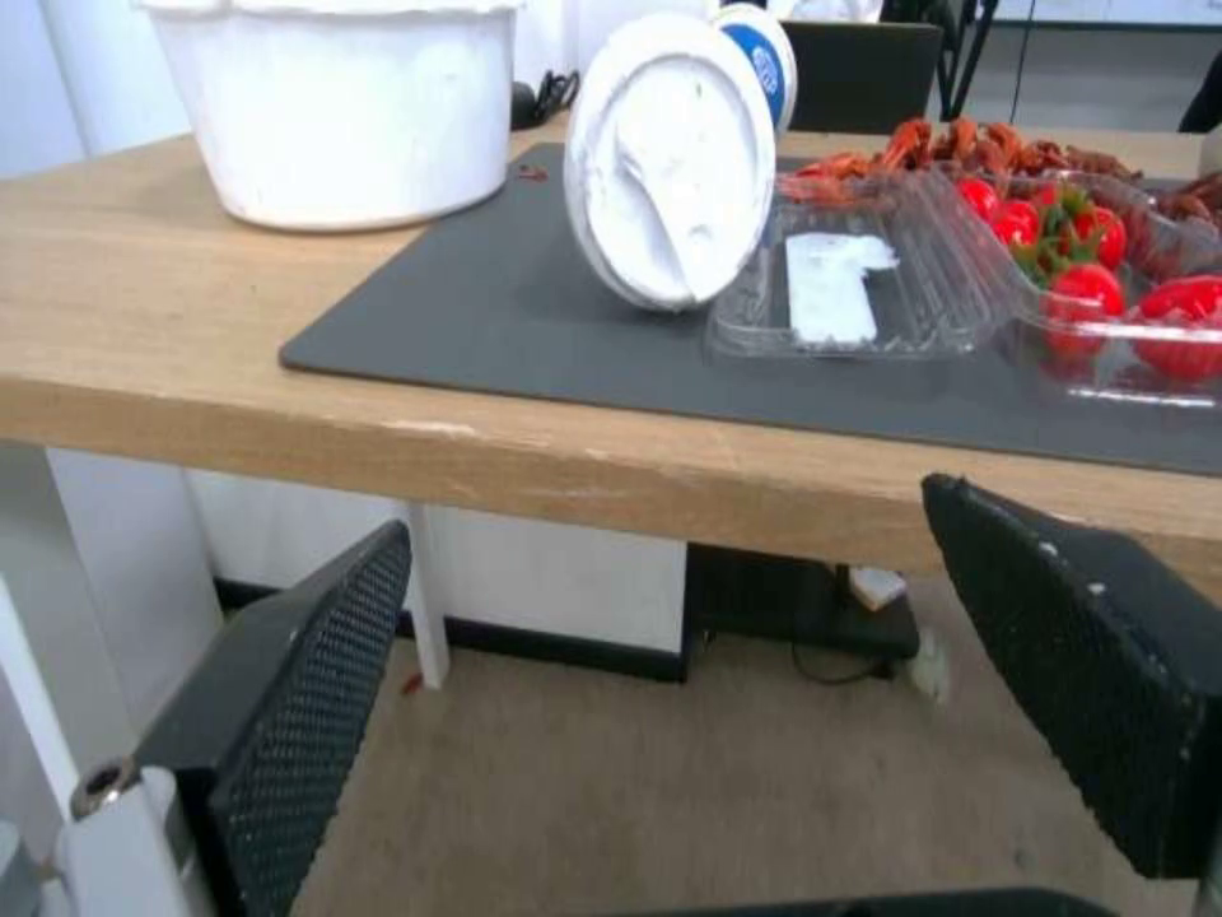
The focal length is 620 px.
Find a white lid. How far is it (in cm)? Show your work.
Location: (672, 144)
Edges: (566, 148), (774, 176)
Size in pixels = √((774 - 566)² + (176 - 148)²) = 210 px
Real size ≈ 8.5 cm
Distance = focal length · real size / size in pixels = 620 · 8.5 / 210 = 25.1 cm
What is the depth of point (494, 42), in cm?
37.2
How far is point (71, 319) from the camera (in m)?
0.28
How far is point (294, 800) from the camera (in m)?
0.08
